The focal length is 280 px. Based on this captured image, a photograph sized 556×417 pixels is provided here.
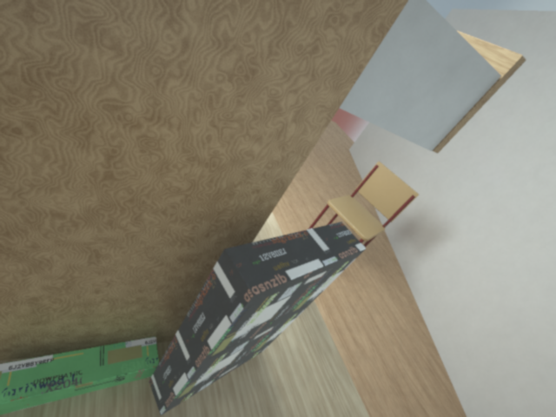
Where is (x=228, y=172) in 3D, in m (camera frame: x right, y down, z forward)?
(-0.047, -0.034, 0.262)

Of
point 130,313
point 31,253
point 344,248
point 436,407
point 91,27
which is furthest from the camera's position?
point 436,407

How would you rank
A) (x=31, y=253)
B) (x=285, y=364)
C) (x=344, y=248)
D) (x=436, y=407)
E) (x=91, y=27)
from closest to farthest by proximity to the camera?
(x=91, y=27), (x=31, y=253), (x=344, y=248), (x=285, y=364), (x=436, y=407)

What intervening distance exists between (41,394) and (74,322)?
8.3cm

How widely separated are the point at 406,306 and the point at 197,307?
8.627 ft

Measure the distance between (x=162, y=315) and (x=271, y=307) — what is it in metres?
0.20

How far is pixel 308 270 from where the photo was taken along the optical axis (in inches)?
11.07

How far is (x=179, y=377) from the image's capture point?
0.34 metres

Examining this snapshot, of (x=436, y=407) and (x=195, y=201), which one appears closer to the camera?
(x=195, y=201)

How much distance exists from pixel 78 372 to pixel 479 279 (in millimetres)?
2596

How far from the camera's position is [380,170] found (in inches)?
90.83

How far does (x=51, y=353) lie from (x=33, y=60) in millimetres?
405

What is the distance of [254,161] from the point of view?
26.2cm

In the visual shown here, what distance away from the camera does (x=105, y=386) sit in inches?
15.17

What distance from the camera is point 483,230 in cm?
229.0

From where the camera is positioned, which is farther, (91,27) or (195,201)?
(195,201)

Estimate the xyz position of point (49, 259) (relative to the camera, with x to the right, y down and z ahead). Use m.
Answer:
(-0.223, 0.049, 0.269)

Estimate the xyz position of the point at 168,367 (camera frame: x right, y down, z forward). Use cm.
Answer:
(-14.3, 20.8, 36.1)

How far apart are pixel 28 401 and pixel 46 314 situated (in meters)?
0.11

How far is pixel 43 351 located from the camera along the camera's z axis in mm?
377

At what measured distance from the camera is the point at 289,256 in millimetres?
283

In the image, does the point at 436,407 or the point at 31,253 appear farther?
the point at 436,407

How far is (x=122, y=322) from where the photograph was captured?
388 mm
